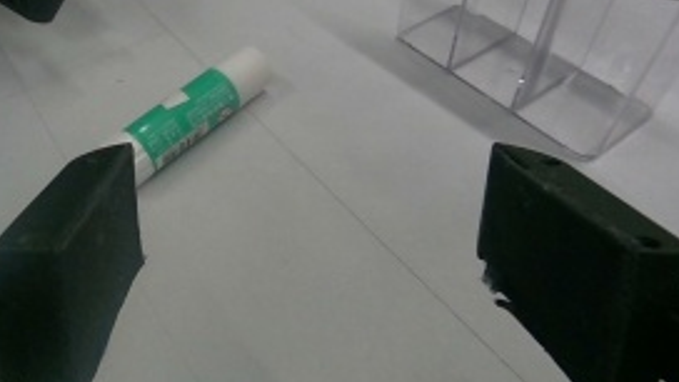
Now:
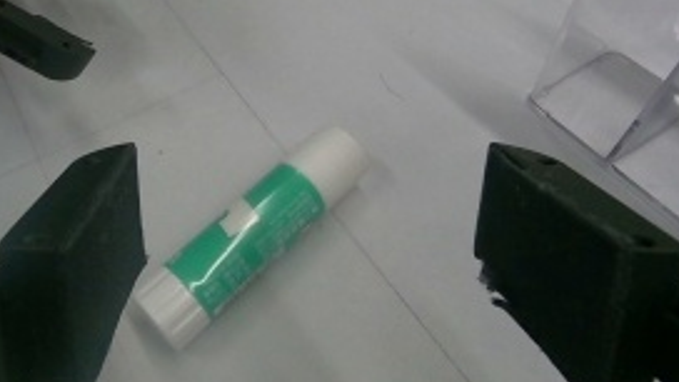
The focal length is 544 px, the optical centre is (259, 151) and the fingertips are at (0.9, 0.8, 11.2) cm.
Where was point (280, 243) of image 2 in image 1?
[205, 118]
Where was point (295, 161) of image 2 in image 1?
[219, 66]
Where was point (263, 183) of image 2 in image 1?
[195, 80]
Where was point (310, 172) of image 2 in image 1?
[229, 73]
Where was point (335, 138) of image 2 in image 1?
[249, 53]
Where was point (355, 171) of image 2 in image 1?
[263, 76]
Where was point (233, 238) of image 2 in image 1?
[170, 110]
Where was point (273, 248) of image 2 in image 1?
[199, 120]
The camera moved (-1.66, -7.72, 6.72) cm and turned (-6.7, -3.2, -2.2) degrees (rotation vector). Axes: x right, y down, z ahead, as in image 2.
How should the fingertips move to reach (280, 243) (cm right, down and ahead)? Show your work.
Same point in image 1: (205, 118)
Lens distortion: small
With the camera's turn undone = (205, 118) rotated by (6.7, 3.2, 2.2) degrees = (238, 52)
Shift in y = 52 - 243 = -191 px
Pixels from centre = 52 - 151 = -99 px
Depth = (focal length * move down - pixels from centre * move ahead) / shift = (544 * (-7.72) - (-99) * 6.72) / (-191) = (-4199.68 - (-665.28)) / (-191) = -3534.4 / (-191) = 18.5 cm
Right of the camera = (x - centre x) * depth / focal length = (280 - 259) * 18.5 / 544 = 0.7 cm
Down from the camera = (y - centre y) * depth / focal length = (243 - 151) * 18.5 / 544 = 3.1 cm
Offset = (right, down, depth) - fingertips = (0.7, 3.1, 18.5) - (0.9, 0.8, 11.2) = (-0.2, 2.3, 7.3) cm
Between the fingers? no
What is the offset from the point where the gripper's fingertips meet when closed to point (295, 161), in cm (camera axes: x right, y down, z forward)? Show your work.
Same point in image 1: (219, 66)
Lens distortion: small
With the camera's turn undone = (219, 66) rotated by (6.7, 3.2, 2.2) degrees = (253, -1)
Shift in y = -1 - 161 = -162 px
Pixels from centre = -1 - 151 = -152 px
Depth = (focal length * move down - pixels from centre * move ahead) / shift = (544 * (-7.72) - (-152) * 6.72) / (-162) = (-4199.68 - (-1021.44)) / (-162) = -3178.24 / (-162) = 19.6 cm
Right of the camera = (x - centre x) * depth / focal length = (295 - 259) * 19.6 / 544 = 1.3 cm
Down from the camera = (y - centre y) * depth / focal length = (161 - 151) * 19.6 / 544 = 0.4 cm
Offset = (right, down, depth) - fingertips = (1.3, 0.4, 19.6) - (0.9, 0.8, 11.2) = (0.4, -0.4, 8.4) cm
Between the fingers? no
